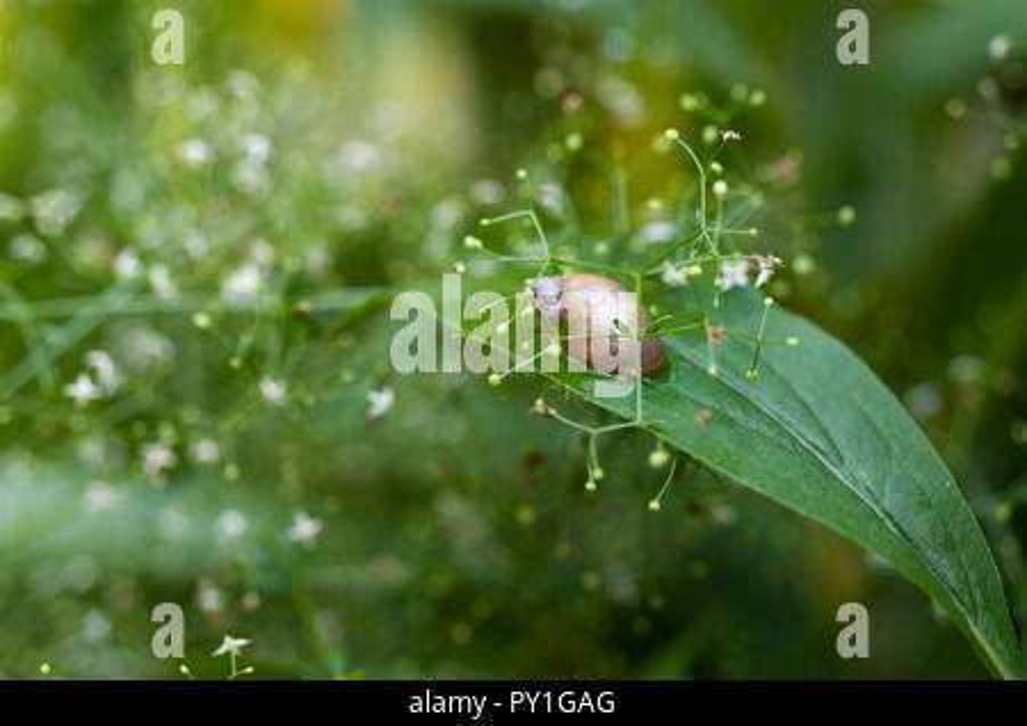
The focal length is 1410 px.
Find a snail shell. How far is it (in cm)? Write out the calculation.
Position in the image: (596, 323)
Endpoints: (530, 279), (660, 368)
Span in the image = sqrt((660 - 530)^2 + (368 - 279)^2) = 158 px
Physical span: about 1.5 cm
Distance = focal length * physical span / span in the image = 1410 * 1.5 / 158 = 13.4 cm
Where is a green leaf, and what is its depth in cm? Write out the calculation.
Position in the image: (829, 455)
Endpoints: (660, 309), (1021, 665)
Span in the image = sqrt((1021 - 660)^2 + (665 - 309)^2) = 507 px
Physical span: about 4.7 cm
Distance = focal length * physical span / span in the image = 1410 * 4.7 / 507 = 13.1 cm
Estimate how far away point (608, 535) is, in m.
0.181
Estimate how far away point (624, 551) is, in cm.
18.0
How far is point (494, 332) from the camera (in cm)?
13.6
